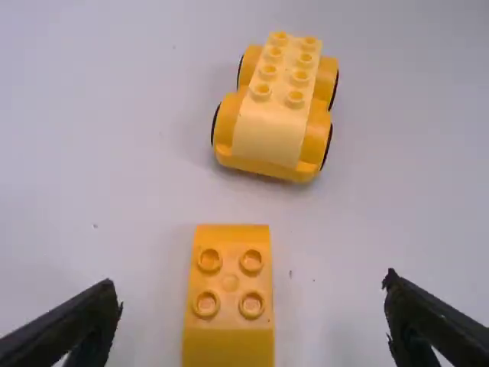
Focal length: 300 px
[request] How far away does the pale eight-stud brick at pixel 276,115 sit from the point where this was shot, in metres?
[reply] I'd say 0.140 m.
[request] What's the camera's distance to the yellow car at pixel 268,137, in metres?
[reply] 0.139 m or so.
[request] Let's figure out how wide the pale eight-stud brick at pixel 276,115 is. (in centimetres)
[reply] 3.1 cm
